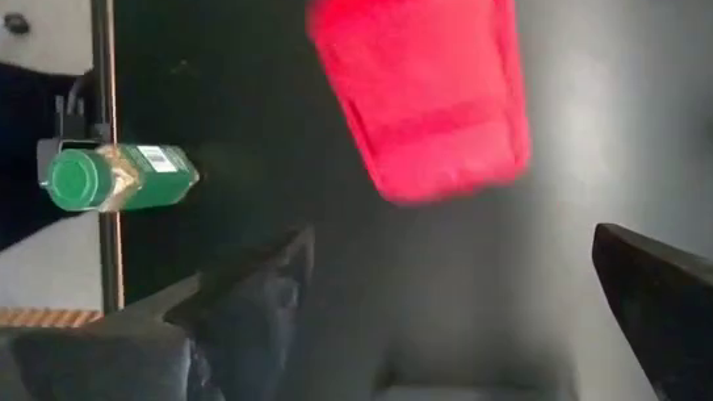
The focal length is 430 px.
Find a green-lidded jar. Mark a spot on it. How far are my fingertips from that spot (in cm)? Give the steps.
Where the fingertips would meet: at (458, 241), depth ≈ 10.9 cm
Green-lidded jar: at (113, 178), depth ≈ 31.8 cm
Forward = object depth - fingertip depth = 31.8 - 10.9 = 20.9 cm
Right of the fingertips ≈ -23.9 cm
Down from the fingertips ≈ -1.1 cm
Total distance = √(forward² + right² + down²) = √(20.9² + (-23.9)² + (-1.1)²) = 31.8 cm
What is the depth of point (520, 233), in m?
0.35
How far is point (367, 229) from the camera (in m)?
0.38
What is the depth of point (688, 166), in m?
0.33
